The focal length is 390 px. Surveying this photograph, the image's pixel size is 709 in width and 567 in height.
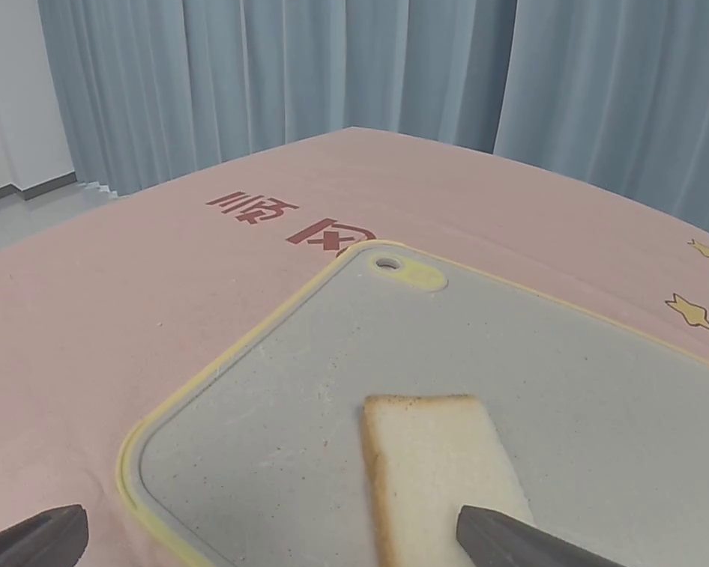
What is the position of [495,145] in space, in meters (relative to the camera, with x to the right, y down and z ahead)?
(0.340, -0.329, 0.915)

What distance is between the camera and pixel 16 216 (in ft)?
6.810

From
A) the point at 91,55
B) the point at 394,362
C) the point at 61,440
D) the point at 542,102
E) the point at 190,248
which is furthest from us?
the point at 91,55

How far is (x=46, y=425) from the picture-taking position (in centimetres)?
11.2

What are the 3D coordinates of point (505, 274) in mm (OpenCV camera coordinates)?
(89, -6, 230)

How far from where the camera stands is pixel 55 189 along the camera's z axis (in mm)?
2490

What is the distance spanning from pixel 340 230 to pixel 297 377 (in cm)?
13.7

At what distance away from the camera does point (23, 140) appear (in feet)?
7.060

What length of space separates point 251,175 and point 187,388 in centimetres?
26.3

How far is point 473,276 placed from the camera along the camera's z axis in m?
0.223

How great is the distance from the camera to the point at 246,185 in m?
0.333

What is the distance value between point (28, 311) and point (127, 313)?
0.065 m

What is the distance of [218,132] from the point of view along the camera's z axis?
4.819 feet

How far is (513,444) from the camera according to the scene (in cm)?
12.9

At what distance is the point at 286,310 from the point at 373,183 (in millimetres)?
202

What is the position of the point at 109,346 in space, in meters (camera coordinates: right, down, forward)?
(-0.110, 0.027, 0.152)

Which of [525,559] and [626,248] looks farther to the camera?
[626,248]

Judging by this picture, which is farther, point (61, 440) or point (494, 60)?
point (494, 60)

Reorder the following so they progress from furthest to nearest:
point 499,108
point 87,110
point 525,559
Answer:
1. point 87,110
2. point 499,108
3. point 525,559

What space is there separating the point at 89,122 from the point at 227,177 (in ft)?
8.369

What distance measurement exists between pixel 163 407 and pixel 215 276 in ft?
0.307

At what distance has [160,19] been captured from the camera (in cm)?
134.6
